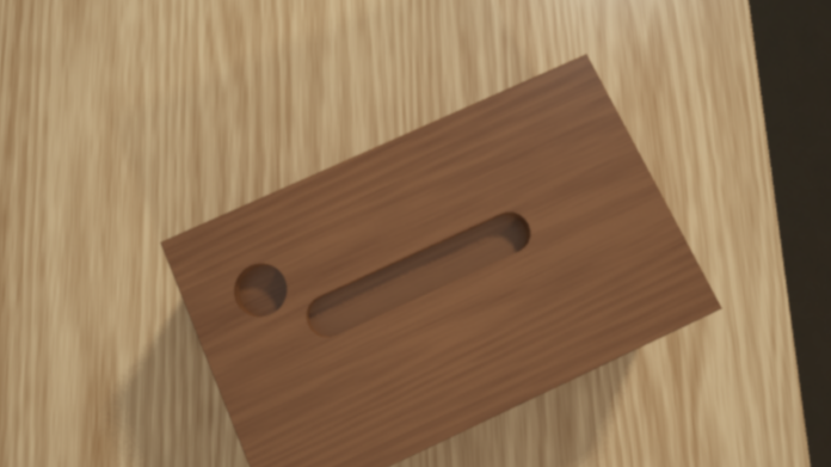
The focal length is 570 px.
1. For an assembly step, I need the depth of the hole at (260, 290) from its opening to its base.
0.3 inches
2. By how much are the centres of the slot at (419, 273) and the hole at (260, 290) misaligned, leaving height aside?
2.5 inches
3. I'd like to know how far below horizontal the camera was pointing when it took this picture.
82°
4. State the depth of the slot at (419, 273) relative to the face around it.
0.3 inches
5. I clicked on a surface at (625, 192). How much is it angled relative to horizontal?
0°
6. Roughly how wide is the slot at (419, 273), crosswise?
0.7 inches
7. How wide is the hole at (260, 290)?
0.8 inches
